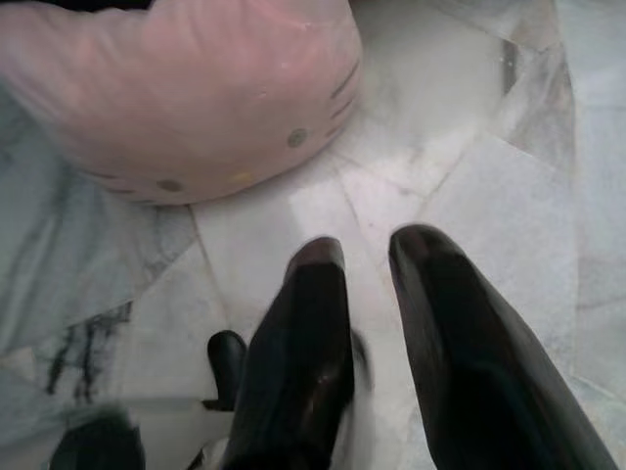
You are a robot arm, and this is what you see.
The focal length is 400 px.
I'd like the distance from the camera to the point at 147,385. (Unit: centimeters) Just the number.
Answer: 65.5
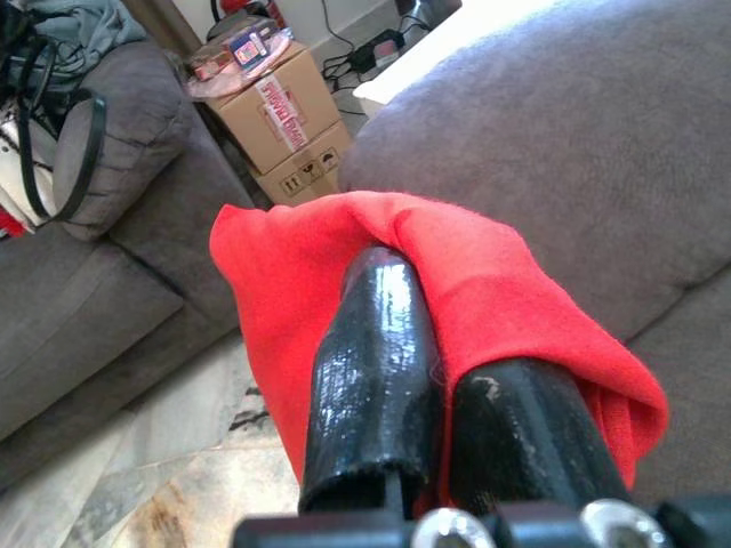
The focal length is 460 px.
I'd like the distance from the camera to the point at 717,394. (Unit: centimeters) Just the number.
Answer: 27.0
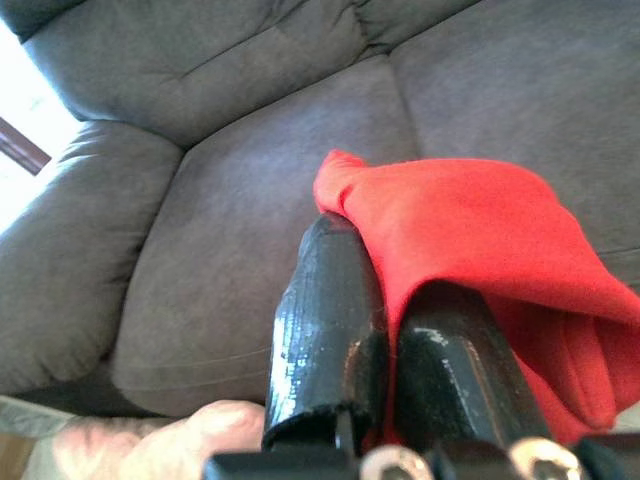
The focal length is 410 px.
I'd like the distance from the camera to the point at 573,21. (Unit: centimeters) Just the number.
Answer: 48.9
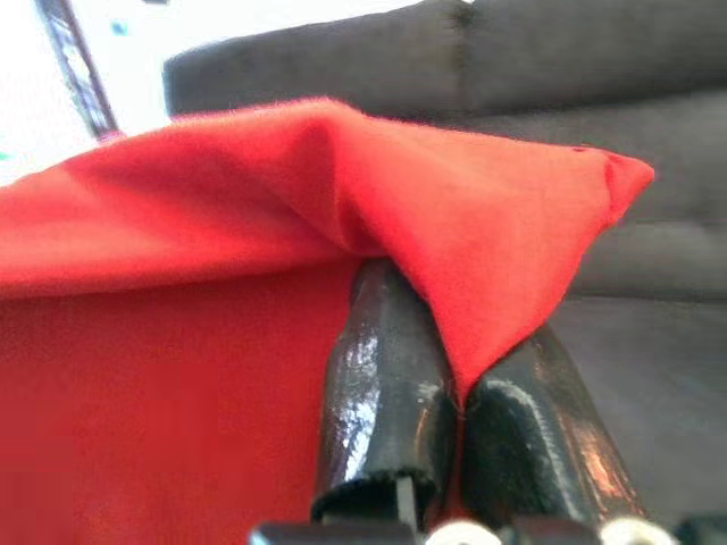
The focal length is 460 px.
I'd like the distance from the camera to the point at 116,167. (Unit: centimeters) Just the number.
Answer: 9.6
